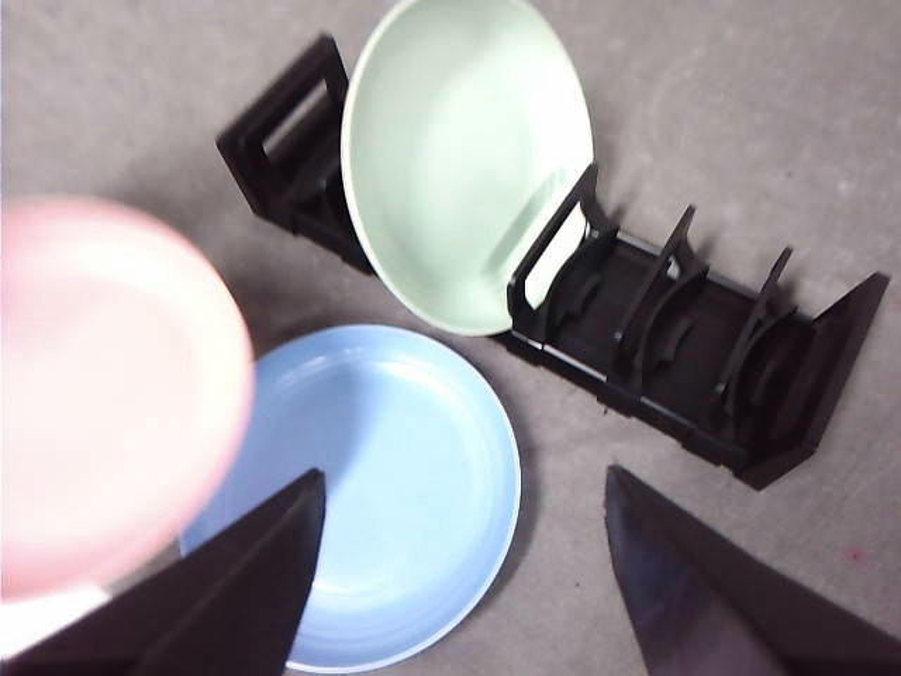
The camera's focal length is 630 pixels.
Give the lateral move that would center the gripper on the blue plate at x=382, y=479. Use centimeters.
4.9 centimeters to the left
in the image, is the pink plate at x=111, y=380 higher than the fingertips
yep
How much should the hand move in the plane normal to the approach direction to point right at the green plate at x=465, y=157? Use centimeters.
0.2 centimeters to the right, 3.3 centimeters up
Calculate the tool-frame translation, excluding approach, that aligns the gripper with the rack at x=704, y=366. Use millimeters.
156 millimeters to the right, 95 millimeters down
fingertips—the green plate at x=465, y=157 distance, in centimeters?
around 31.1 centimeters
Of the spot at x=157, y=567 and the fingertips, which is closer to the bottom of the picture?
the spot at x=157, y=567
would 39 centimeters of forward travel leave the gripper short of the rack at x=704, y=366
nope
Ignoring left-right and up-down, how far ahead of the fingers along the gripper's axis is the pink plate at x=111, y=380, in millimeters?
around 208 millimeters
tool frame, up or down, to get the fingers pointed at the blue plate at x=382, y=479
down
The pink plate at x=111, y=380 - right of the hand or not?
nope
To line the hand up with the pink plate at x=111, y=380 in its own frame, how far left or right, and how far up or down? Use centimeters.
18.9 centimeters to the left, 7.5 centimeters down
